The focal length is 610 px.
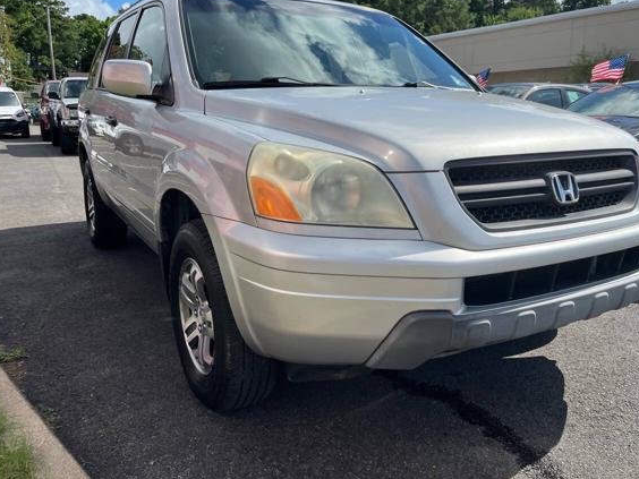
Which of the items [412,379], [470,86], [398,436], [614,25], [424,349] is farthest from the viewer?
[614,25]

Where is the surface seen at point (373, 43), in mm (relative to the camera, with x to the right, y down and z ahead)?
(313, -1142, 3532)

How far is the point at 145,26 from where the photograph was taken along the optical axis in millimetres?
3807

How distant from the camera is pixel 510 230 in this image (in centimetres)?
214

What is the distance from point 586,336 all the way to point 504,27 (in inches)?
1154

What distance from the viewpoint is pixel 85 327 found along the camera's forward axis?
12.0 feet

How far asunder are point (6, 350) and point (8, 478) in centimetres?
147

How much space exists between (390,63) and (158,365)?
2.06 m

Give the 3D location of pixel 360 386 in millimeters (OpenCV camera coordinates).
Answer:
(196, 698, 2909)

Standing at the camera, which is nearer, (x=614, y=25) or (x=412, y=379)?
(x=412, y=379)

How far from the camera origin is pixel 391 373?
305cm

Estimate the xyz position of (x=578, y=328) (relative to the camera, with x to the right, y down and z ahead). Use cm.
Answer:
(154, 53, 361)

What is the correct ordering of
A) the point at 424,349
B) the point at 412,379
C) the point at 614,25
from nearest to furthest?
the point at 424,349 → the point at 412,379 → the point at 614,25

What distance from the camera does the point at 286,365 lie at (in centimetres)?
230

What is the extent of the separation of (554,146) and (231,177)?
122cm

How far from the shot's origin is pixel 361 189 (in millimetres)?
2041

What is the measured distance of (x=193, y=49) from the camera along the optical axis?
301 centimetres

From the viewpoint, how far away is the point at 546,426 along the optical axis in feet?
8.48

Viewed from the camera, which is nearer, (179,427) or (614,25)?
(179,427)

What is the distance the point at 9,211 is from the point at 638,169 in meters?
6.96

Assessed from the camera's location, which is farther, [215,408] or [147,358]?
[147,358]

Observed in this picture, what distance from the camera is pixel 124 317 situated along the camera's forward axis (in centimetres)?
382

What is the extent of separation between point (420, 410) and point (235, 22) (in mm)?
2118
